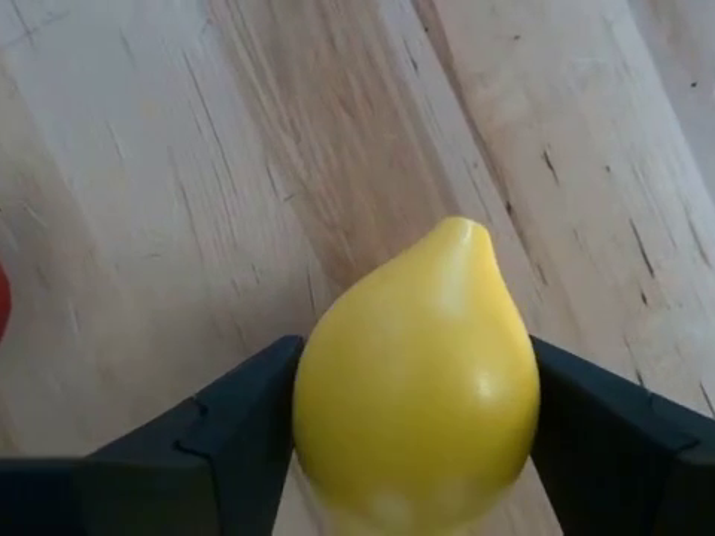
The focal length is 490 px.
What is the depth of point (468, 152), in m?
0.110
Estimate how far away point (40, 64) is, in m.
0.104
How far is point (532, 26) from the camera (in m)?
0.110
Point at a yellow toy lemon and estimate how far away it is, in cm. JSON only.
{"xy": [419, 378], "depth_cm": 7.8}
